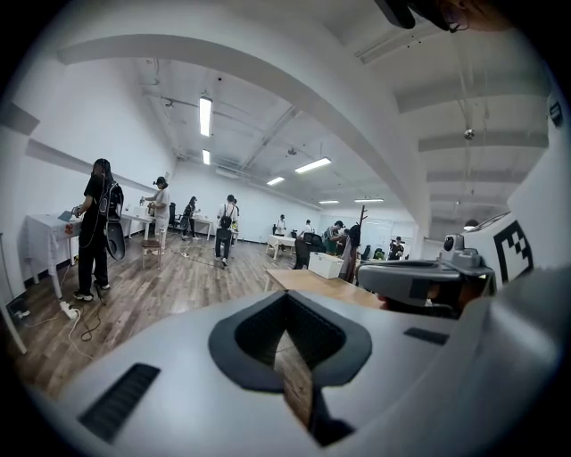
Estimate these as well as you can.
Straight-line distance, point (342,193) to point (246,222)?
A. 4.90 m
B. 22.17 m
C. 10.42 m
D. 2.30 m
A.
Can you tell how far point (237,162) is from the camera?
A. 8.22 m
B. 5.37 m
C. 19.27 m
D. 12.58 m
B.
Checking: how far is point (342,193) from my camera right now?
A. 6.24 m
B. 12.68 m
A.
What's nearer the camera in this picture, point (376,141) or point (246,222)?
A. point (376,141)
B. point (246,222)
A.
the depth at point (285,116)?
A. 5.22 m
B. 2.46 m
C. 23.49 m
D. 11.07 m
B.
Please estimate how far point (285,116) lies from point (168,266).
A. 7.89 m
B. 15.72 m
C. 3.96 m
C.
